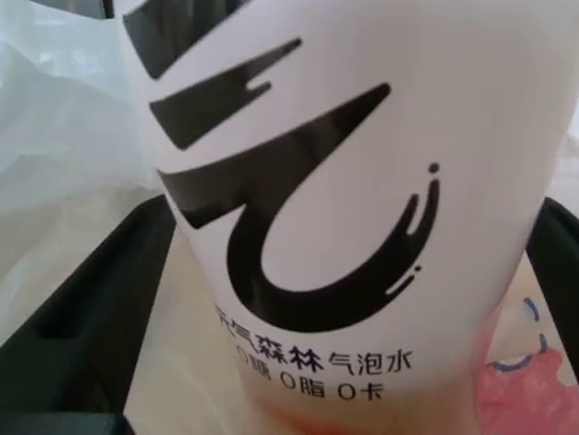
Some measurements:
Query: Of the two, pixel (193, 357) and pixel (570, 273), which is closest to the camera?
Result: Between pixel (570, 273) and pixel (193, 357), the nearer to the camera turns out to be pixel (570, 273).
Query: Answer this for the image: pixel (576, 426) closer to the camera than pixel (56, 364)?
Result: no
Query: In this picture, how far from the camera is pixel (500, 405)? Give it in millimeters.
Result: Pixel (500, 405) has a depth from the camera of 159 mm.
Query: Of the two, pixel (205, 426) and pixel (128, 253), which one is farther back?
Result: As for pixel (205, 426) and pixel (128, 253), the farther away is pixel (205, 426).
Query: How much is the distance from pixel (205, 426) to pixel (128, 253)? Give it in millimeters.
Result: The direct distance between pixel (205, 426) and pixel (128, 253) works out to 87 mm.
